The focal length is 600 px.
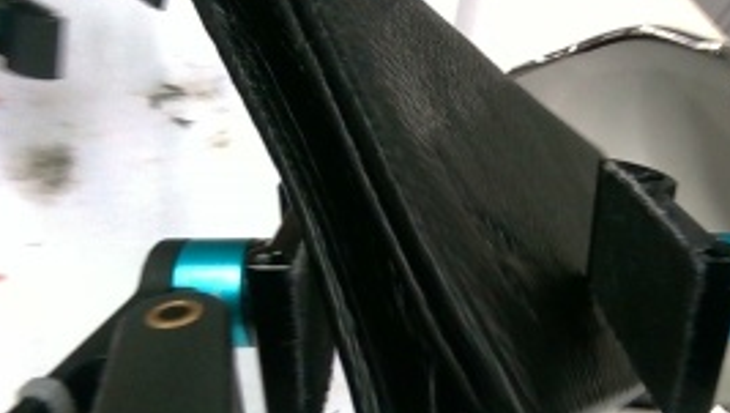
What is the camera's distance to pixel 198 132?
292mm

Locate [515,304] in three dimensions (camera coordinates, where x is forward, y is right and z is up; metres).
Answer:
(0.106, 0.028, -0.018)

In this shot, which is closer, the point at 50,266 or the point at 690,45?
the point at 690,45

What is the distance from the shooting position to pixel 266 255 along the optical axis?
3.41 inches

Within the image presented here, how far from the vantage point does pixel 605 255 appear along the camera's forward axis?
0.108m

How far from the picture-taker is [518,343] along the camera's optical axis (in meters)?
0.100

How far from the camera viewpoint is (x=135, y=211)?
0.866ft

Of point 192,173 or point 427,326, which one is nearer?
point 427,326

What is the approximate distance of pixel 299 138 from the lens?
4.47 inches

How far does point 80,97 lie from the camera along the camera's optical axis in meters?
0.302

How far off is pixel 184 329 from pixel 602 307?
77 mm

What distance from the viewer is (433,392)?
9.8cm

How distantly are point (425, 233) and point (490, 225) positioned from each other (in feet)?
0.064

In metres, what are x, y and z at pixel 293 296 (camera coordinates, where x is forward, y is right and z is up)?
(0.085, -0.010, -0.013)

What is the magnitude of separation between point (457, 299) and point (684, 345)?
0.117 ft

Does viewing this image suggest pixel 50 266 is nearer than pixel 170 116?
Yes

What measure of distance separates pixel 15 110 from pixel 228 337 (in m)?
0.273

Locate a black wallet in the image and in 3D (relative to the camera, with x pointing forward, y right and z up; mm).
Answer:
(433, 203), at (110, 13, 0)
